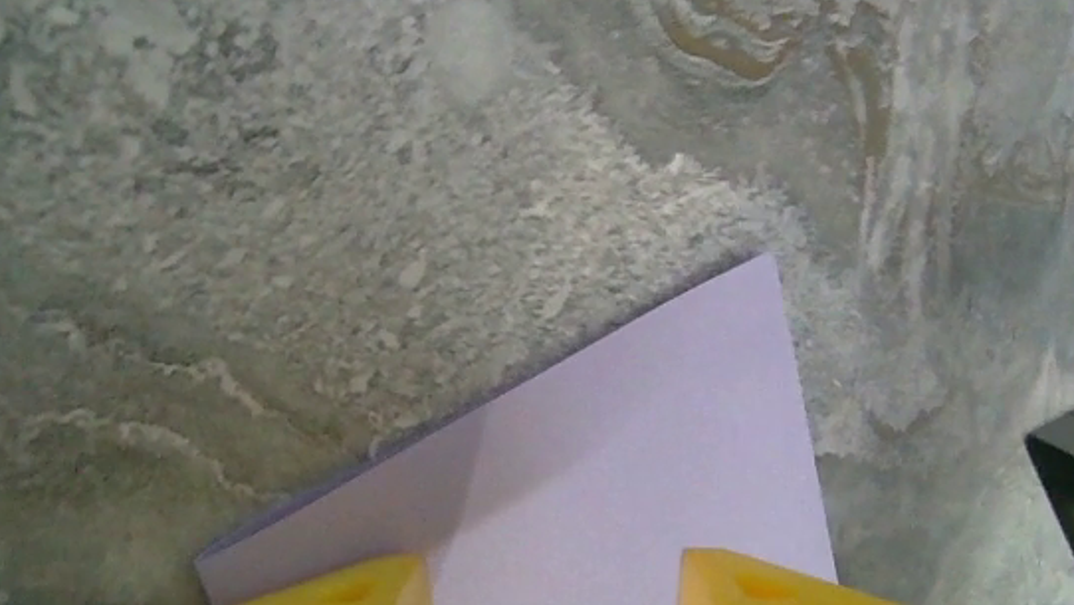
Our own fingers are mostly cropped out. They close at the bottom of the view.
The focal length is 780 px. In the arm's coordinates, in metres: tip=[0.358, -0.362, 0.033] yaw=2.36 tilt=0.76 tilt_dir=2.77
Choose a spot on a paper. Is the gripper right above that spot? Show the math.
Paper: pixel (629, 479)
Where the gripper would land: (481, 552)
Error right in the image ≈ 0.028 m
Error up in the image ≈ 0.003 m
Image right, in the arm's axes = (cos(yaw), sin(yaw)) = (cos(2.36), sin(2.36)) = (-0.710, 0.704)
Image up, in the arm's axes = (-sin(yaw), cos(yaw)) = (-0.704, -0.710)
Move = error right * image right + error up * image up = 0.028 * (-0.710, 0.704) + 0.003 * (-0.704, -0.710) = (-0.022, 0.018) m
Goal = tip + move = (0.358, -0.362) + (-0.022, 0.018) = (0.336, -0.344) m
Distance to move = sqrt((-0.022)^2 + 0.018^2) = 0.028 m
Lined up (within 0.02 m)? 0.028 >= 0.02, so no
